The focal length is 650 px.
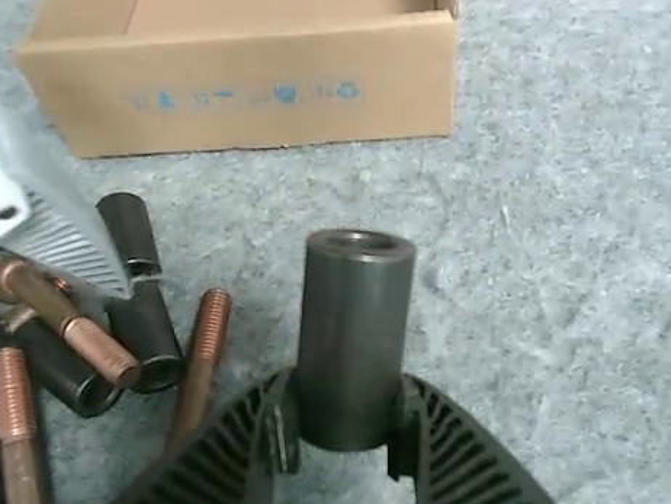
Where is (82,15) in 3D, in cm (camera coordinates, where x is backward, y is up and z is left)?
(-27.4, 9.5, 10.1)

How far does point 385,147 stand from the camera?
0.250 meters

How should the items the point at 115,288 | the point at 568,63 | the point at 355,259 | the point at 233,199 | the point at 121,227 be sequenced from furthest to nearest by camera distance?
the point at 568,63 > the point at 233,199 > the point at 121,227 > the point at 115,288 > the point at 355,259

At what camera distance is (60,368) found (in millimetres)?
195

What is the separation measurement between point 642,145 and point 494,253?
0.074m

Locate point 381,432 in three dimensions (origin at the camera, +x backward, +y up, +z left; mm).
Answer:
(-116, -32, -8)

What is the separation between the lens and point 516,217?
223 millimetres

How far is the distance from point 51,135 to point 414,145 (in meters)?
0.151

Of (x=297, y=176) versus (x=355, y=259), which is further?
(x=297, y=176)

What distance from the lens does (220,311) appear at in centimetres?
21.1

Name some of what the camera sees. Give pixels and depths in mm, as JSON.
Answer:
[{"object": "cardboard box", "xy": [244, 48], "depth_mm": 217}, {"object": "upright black sleeve", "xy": [355, 331], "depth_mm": 107}]

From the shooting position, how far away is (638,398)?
18.0 centimetres

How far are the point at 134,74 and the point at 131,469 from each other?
128mm

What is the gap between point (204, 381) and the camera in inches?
7.69

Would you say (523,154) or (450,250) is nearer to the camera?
(450,250)

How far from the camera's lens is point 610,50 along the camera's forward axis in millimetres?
267

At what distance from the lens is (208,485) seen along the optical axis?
9.3cm

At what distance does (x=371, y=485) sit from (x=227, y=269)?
0.295 ft
